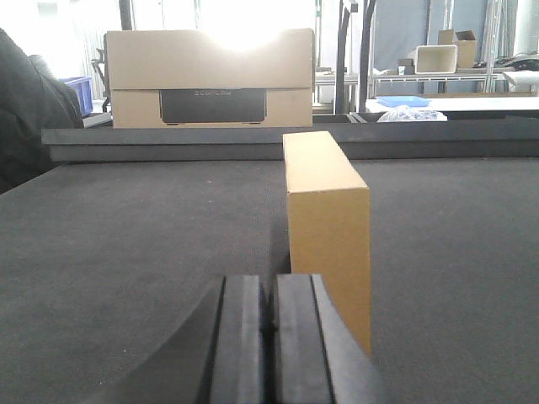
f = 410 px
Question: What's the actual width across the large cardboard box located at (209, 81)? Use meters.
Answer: I'd estimate 0.206 m.

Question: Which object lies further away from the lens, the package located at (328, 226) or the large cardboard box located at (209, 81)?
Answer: The large cardboard box lies farther out.

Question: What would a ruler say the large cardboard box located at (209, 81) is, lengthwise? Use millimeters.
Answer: About 479 mm.

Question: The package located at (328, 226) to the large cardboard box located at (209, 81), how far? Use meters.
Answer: About 0.731 m, straight-line.

